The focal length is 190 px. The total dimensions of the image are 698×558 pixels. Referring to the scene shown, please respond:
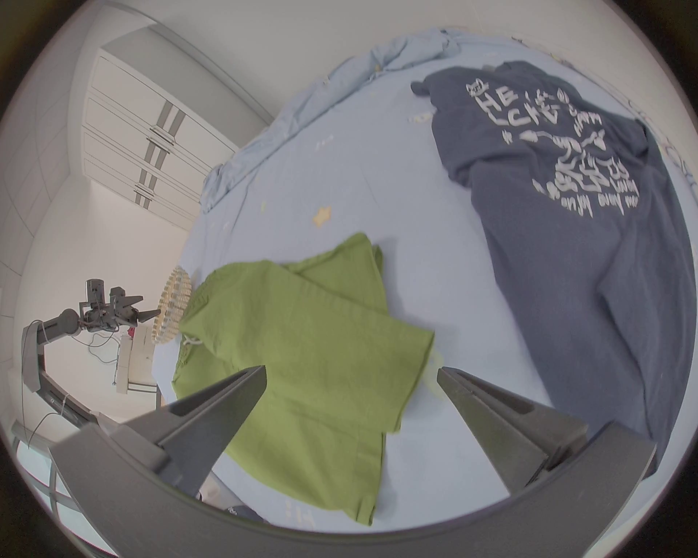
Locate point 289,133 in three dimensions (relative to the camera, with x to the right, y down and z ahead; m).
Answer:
(-0.196, -0.487, 0.517)

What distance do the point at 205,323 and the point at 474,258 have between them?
1.183ft

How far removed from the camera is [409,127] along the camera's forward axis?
24.0 centimetres

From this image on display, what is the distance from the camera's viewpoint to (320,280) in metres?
0.192

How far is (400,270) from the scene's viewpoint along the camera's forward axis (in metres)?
0.172

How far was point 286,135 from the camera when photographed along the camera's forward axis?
0.525 meters

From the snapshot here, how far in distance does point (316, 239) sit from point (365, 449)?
0.240 m

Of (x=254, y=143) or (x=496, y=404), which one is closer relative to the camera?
(x=496, y=404)

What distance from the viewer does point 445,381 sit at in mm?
81

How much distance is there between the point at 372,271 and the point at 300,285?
0.262ft

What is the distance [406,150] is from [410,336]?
24.2 cm

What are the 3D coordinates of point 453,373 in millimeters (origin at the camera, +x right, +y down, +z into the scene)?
(51, 45, 78)

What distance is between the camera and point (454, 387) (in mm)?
73

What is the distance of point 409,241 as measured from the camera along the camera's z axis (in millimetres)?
177

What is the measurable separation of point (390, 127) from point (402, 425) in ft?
1.312

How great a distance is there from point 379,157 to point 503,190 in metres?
0.186

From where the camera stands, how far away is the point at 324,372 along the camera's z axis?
15.0 centimetres

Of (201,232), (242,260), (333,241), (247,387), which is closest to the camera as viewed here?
(247,387)

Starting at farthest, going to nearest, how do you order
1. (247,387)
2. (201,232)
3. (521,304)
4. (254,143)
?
(201,232), (254,143), (521,304), (247,387)

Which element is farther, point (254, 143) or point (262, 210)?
point (254, 143)

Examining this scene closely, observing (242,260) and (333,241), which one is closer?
(333,241)

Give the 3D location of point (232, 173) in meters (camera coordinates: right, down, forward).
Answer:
(-0.526, -0.480, 0.703)

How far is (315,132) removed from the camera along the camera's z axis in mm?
433
